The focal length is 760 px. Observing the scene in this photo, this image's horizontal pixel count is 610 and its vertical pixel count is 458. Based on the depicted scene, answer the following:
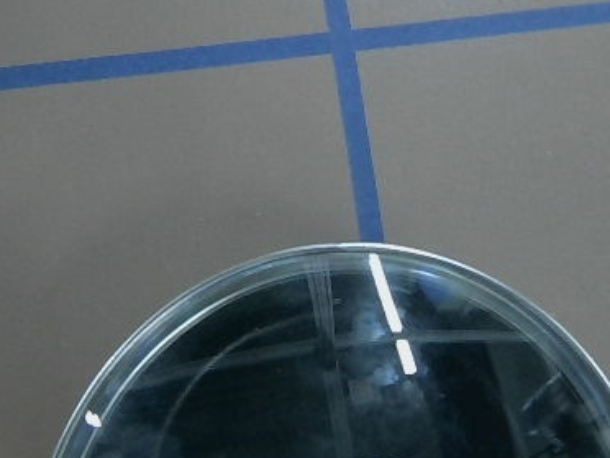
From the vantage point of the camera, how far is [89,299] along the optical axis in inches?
12.15

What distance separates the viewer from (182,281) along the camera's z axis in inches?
12.24

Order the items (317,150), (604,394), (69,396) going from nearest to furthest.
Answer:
(604,394)
(69,396)
(317,150)

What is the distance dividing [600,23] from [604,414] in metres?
0.19

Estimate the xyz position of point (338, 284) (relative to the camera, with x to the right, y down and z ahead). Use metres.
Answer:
(0.011, 0.017, 0.237)

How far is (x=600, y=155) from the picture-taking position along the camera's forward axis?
0.33 meters

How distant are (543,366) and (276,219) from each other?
0.13 m

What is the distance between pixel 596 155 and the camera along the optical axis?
1.067ft

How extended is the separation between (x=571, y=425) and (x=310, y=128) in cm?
15.9

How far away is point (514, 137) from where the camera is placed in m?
0.33

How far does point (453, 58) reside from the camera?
13.05 inches

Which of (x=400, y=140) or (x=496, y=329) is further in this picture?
(x=400, y=140)

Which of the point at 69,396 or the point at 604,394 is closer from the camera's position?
the point at 604,394

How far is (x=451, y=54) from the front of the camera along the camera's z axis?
332 millimetres

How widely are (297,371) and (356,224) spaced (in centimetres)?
9.2

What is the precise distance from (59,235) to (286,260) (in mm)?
124

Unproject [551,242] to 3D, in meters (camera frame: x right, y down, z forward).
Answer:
(0.104, 0.006, 0.318)

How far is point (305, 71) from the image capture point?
0.33m

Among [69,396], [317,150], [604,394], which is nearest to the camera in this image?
[604,394]

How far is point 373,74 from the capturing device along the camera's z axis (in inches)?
12.96

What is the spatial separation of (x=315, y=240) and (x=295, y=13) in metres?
0.10

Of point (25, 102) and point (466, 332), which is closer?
point (466, 332)

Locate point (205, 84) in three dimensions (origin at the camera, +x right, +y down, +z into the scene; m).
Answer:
(-0.042, -0.061, 0.326)
